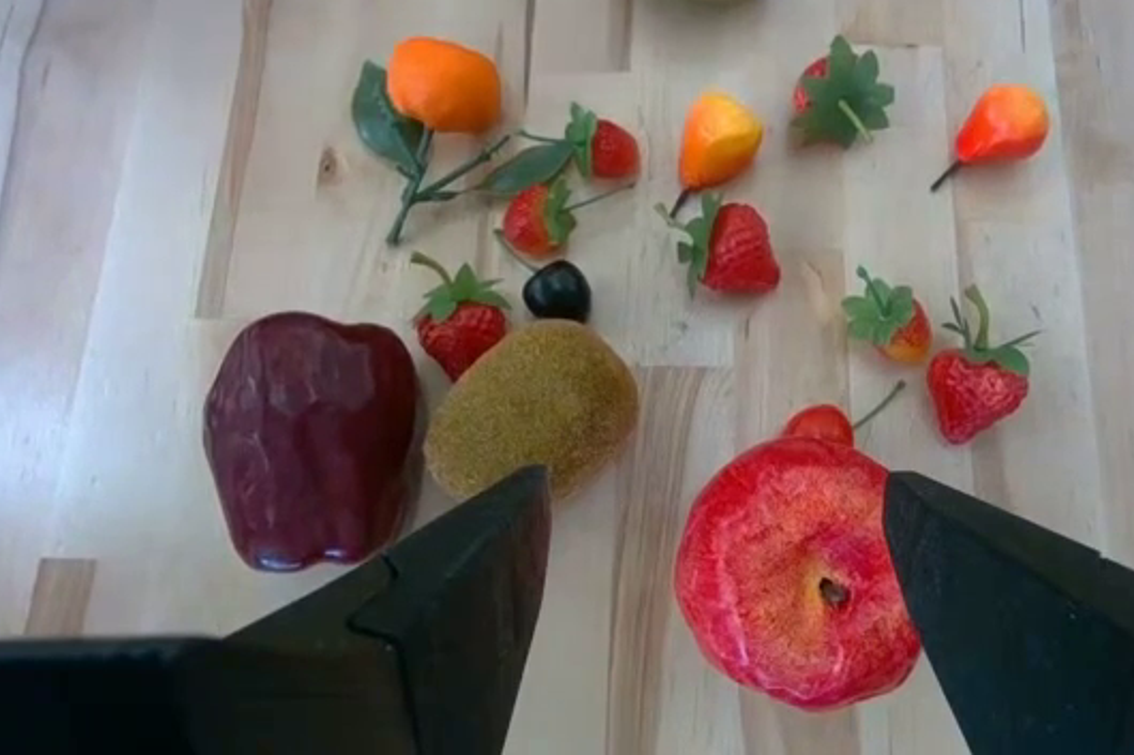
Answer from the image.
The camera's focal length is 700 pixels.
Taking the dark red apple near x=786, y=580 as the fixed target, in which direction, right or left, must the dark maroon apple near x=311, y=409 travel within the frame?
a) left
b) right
b) right

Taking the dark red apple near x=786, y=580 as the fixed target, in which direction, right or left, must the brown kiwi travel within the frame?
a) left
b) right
b) right

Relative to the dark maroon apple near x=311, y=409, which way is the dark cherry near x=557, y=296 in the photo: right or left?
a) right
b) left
a) right

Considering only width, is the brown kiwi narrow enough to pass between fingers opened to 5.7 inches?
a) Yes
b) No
a) Yes

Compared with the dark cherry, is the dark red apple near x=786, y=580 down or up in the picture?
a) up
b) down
b) down

